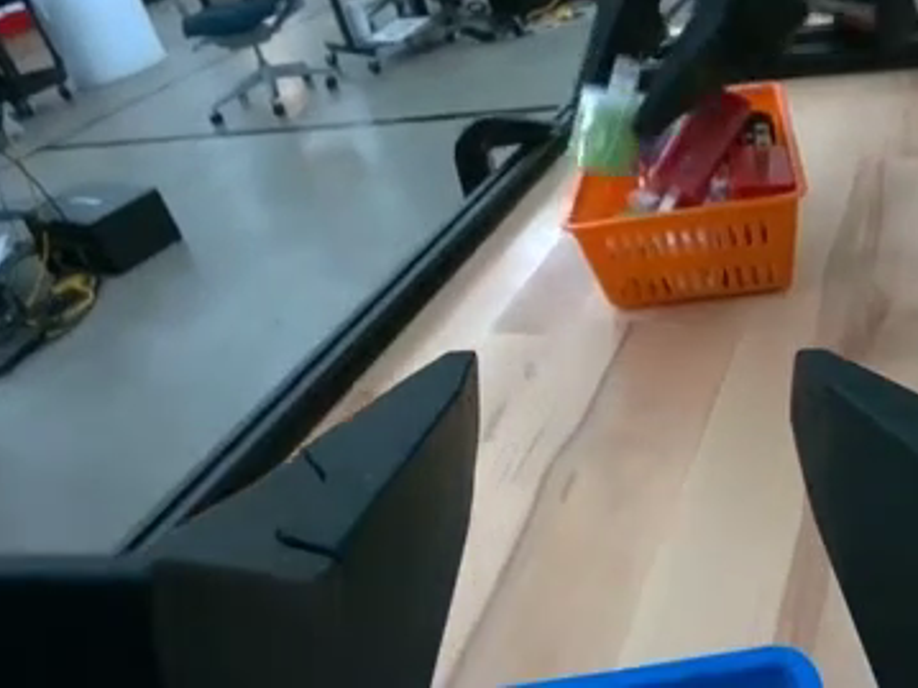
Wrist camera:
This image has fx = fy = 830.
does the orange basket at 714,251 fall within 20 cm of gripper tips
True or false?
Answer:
false
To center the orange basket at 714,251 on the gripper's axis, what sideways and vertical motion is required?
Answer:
5.9 cm to the right, 8.5 cm down
